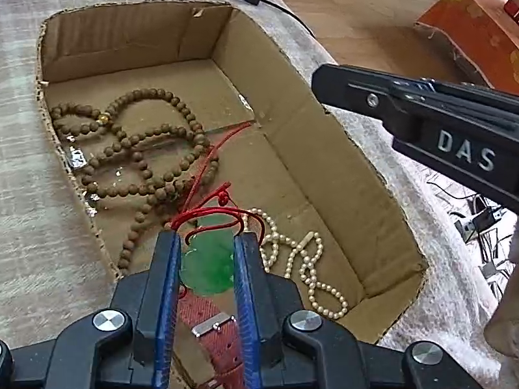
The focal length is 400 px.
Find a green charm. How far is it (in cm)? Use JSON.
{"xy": [207, 264], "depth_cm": 11.8}
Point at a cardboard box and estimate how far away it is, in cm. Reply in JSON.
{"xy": [294, 164], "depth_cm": 30.2}
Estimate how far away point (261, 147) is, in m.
0.31
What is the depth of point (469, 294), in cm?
29.4
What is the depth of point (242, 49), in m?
0.33
